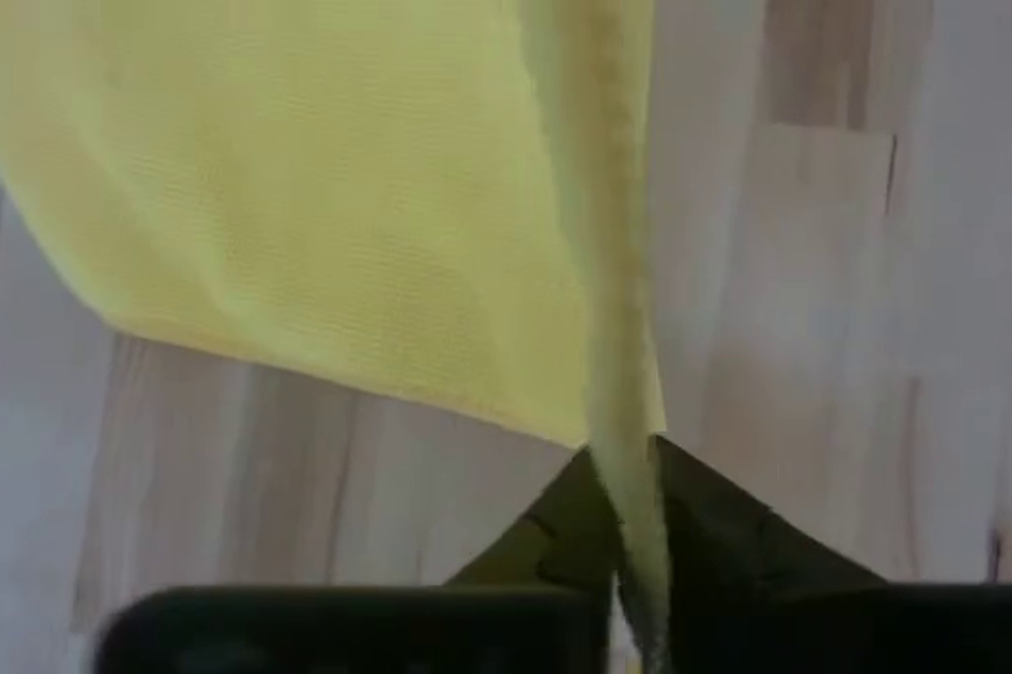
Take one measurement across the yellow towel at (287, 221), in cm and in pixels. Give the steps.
Actual size: about 15.6 cm
Edge pixels: (27, 221), (555, 221)
Size in the image = 555 - 27 = 528 px
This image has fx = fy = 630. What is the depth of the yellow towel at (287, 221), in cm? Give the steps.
Distance = focal length * actual size / size in the image = 630 * 15.6 / 528 = 18.6 cm
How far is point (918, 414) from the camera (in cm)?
16.4
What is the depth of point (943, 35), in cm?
16.6
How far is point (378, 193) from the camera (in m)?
0.176
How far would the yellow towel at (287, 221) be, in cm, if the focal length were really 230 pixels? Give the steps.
Distance = focal length * actual size / size in the image = 230 * 15.6 / 528 = 6.8 cm
